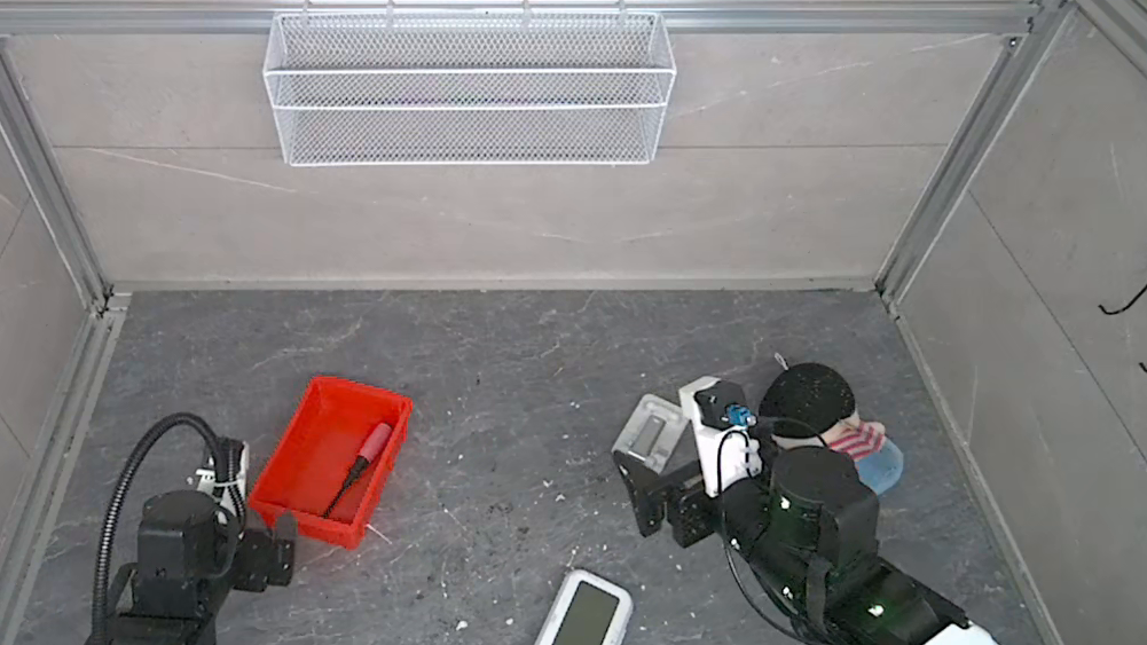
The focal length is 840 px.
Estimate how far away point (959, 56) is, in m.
0.995
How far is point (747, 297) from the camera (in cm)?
123.0
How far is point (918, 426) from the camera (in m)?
1.089
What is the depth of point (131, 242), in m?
1.199
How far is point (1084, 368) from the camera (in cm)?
92.4
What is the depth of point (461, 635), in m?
0.903
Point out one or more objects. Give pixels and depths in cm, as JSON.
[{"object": "white wire mesh basket", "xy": [334, 102], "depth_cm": 95.9}, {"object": "plush doll black hat", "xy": [806, 396], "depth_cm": 100.0}]
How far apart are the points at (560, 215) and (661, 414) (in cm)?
31.9
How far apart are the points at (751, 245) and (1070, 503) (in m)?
0.504
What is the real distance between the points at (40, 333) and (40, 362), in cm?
3.9
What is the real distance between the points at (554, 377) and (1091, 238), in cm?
62.5
